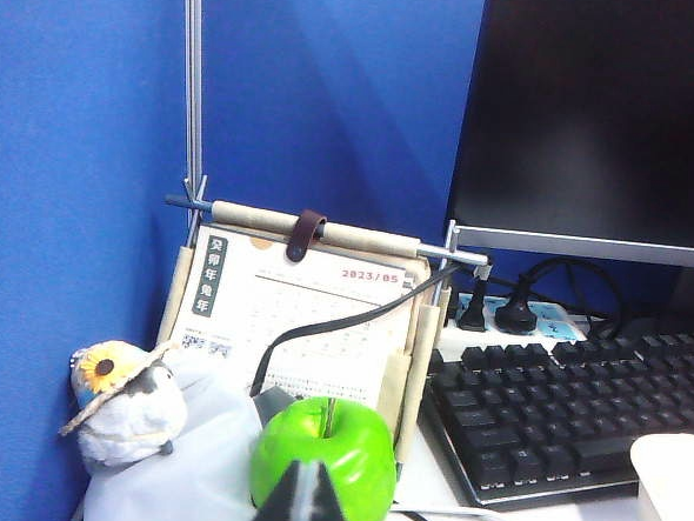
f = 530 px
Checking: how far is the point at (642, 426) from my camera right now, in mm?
388 mm from the camera.
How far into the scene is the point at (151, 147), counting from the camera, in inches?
The depth is 16.2 in.
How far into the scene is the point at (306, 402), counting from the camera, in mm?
The depth is 318 mm.
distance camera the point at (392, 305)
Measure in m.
The camera is 0.342 m from the point at (392, 305).
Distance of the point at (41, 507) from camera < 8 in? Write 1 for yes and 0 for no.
0
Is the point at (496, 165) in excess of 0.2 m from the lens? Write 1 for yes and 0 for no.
1
